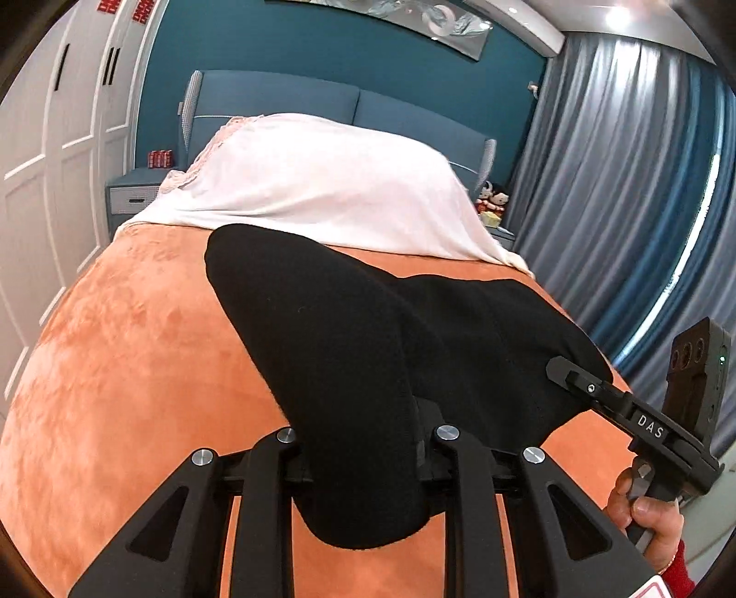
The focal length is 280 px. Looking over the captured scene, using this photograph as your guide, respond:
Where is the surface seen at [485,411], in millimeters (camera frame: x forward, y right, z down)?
(132, 59, 53)

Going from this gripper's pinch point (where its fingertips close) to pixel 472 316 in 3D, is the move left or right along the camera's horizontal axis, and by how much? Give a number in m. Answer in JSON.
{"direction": "right", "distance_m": 0.067}

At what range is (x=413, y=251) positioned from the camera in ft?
3.252

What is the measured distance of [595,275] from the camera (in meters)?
1.264

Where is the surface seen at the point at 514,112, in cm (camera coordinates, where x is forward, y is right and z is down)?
(156.5, 108.9, -149.0)

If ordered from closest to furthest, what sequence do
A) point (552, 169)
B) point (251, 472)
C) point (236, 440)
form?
point (251, 472) → point (236, 440) → point (552, 169)

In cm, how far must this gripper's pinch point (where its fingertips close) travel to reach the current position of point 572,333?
18.8

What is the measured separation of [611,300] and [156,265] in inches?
77.01

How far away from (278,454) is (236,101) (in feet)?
5.419

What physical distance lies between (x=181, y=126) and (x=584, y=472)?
2062 millimetres

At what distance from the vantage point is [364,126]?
1.372 m

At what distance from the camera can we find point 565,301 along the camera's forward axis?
58.15 inches

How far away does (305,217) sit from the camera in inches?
34.65

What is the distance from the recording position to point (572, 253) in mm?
1400

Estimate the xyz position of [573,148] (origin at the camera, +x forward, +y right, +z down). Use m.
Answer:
(1.261, 1.314, -1.036)

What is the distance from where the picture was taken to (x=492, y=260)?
119.6cm

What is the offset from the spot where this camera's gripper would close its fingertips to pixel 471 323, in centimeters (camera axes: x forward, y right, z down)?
(4.2, 6.5, -2.6)

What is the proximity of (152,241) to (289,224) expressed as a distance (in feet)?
1.461

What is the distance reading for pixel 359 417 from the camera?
0.241 feet

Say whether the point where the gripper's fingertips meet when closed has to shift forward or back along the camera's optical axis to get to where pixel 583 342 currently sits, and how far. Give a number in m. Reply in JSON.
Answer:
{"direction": "forward", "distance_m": 0.059}

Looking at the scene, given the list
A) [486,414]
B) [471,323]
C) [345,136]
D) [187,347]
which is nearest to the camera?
[486,414]

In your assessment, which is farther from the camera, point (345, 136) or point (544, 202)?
point (544, 202)

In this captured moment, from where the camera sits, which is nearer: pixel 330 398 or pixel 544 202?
pixel 330 398

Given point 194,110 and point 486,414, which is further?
point 194,110

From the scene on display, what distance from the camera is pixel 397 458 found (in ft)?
0.225

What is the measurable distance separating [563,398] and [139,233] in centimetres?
101.2

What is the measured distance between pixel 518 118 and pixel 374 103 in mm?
1192
